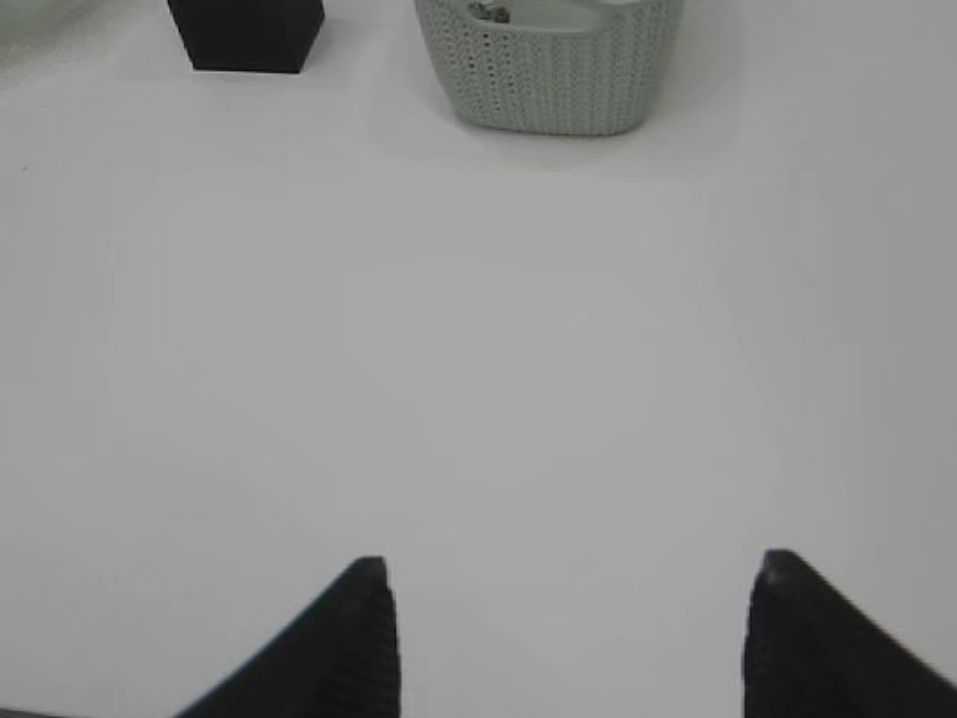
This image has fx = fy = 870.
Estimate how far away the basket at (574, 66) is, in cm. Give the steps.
Physical size: about 13.0 cm
Edge pixels: (436, 67), (663, 67)
Size in the image = 663 - 436 = 227 px
Distance from the camera = focal length * physical size / size in the image = 870 * 13.0 / 227 = 49.8 cm
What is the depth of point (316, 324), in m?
0.441
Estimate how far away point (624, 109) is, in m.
0.514
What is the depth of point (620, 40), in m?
0.469
